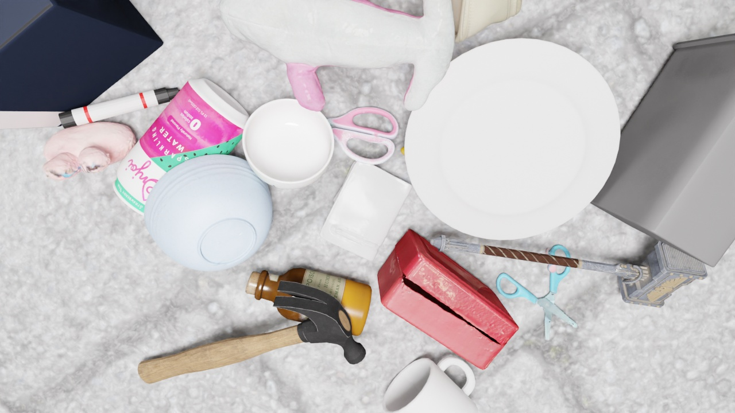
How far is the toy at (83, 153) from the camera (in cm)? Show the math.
Edge pixels: (45, 157), (135, 138)
Actual span parallel to the image plane: about 11.0 cm
Apparent span = sqrt((135 - 45)^2 + (157 - 138)^2) = 92 px
Focal length: about 530 px
Depth = focal length * actual span / apparent span = 530 * 11.0 / 92 = 63.4 cm
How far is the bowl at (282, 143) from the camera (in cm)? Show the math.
Edge pixels: (241, 143), (334, 143)
Actual span parallel to the image plane: about 11.0 cm
Apparent span = 334 - 241 = 93 px
Depth = focal length * actual span / apparent span = 530 * 11.0 / 93 = 62.7 cm
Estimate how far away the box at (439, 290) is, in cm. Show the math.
Edge pixels: (387, 258), (503, 347)
Actual span parallel to the image plane: about 18.1 cm
Apparent span = sqrt((503 - 387)^2 + (347 - 258)^2) = 146 px
Depth = focal length * actual span / apparent span = 530 * 18.1 / 146 = 65.7 cm
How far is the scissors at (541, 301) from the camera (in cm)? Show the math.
Edge pixels: (511, 276), (545, 339)
Actual span parallel to the image plane: about 9.7 cm
Apparent span = sqrt((545 - 511)^2 + (339 - 276)^2) = 72 px
Depth = focal length * actual span / apparent span = 530 * 9.7 / 72 = 71.4 cm
